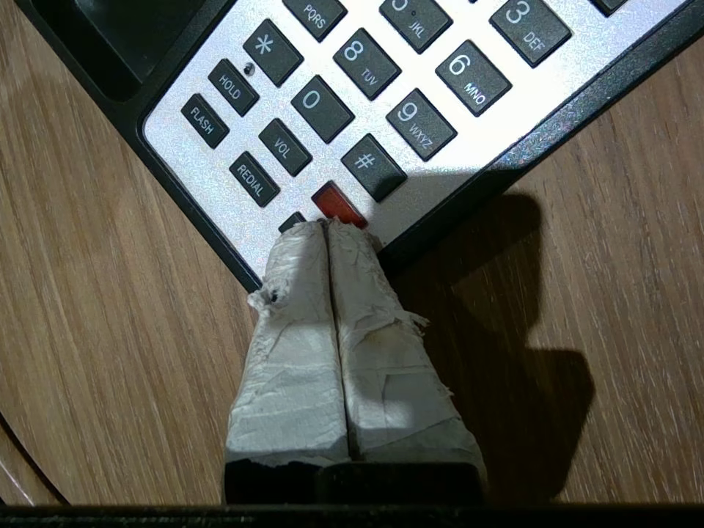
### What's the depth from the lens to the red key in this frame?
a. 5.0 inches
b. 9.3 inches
a

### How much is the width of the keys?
0.4 inches

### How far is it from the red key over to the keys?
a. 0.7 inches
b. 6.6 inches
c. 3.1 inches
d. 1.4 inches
d

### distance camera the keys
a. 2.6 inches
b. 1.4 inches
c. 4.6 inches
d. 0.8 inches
c

